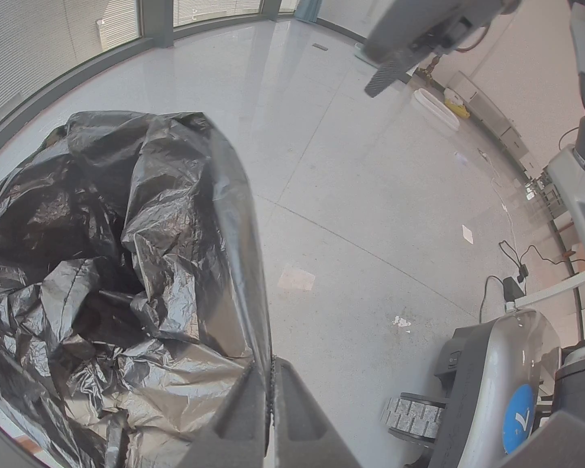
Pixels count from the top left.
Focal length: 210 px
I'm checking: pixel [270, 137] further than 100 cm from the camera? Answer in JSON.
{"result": false}
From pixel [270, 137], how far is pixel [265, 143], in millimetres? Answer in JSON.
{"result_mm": 37}
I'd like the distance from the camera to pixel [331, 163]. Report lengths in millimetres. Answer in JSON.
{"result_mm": 631}
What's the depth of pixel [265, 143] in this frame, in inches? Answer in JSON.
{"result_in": 23}
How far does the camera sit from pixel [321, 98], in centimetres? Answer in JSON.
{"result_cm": 84}
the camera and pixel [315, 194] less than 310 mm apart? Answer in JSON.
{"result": false}
